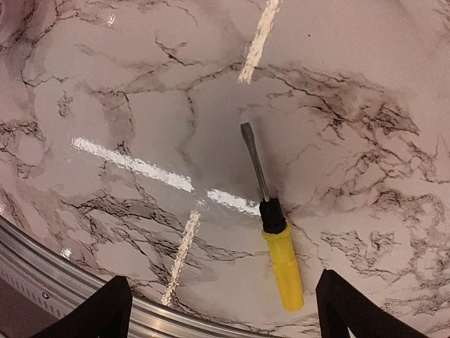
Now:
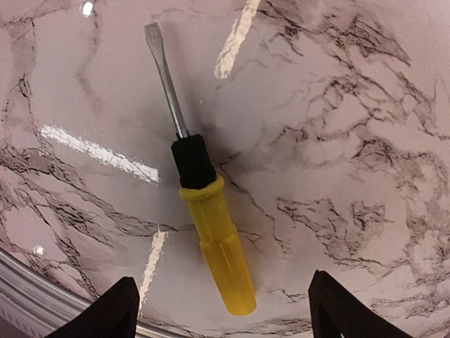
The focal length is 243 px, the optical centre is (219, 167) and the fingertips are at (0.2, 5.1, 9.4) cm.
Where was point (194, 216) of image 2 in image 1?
[270, 249]
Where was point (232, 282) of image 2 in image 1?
[290, 289]
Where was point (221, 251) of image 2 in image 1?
[286, 269]
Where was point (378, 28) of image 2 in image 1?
[398, 111]
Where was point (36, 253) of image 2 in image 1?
[126, 275]
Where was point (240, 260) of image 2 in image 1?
[297, 274]
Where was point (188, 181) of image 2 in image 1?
[270, 229]
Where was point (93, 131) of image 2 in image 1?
[195, 190]
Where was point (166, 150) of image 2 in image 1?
[250, 204]
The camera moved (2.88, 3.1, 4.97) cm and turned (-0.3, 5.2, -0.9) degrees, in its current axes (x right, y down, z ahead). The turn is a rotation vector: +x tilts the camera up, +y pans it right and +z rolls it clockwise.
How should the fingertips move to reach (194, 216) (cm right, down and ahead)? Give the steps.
Match in image 1: (270, 249)
Lens distortion: too large to triangulate
Depth ≈ 9.8 cm
Right of the camera = (x − centre x) × depth / focal length = (194 − 219) × 9.8 / 243 = -1.0 cm
Down from the camera = (y − centre y) × depth / focal length = (216 − 167) × 9.8 / 243 = 2.0 cm
Offset = (right, down, depth) − fingertips = (-1.0, 2.0, 9.8) − (0.2, 5.1, 9.4) = (-1.2, -3.1, 0.4) cm
Would the fingertips close on that exact spot? no
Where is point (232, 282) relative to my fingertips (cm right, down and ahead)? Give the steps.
Match in image 1: (290, 289)
Lens distortion: too large to triangulate
Depth ≈ 10.5 cm
Right of the camera ≈ 0.6 cm
Down from the camera ≈ 5.4 cm
Offset = (right, down, depth) − fingertips = (0.6, 5.4, 10.5) − (0.2, 5.1, 9.4) = (0.4, 0.3, 1.1) cm
Would the fingertips close on that exact spot? maybe
